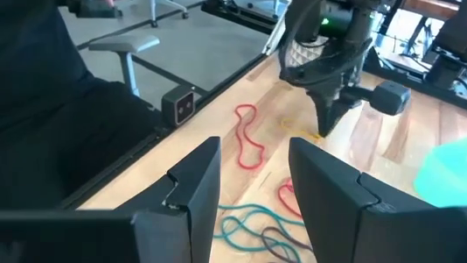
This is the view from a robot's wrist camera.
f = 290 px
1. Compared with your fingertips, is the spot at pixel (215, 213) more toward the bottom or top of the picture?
bottom
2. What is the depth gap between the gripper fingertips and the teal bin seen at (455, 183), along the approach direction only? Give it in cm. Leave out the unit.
19.4
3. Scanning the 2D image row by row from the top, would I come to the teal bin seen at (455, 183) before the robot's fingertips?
no
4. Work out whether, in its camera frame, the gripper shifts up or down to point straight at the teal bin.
down
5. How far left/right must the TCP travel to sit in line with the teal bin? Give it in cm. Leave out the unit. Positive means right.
+26.0
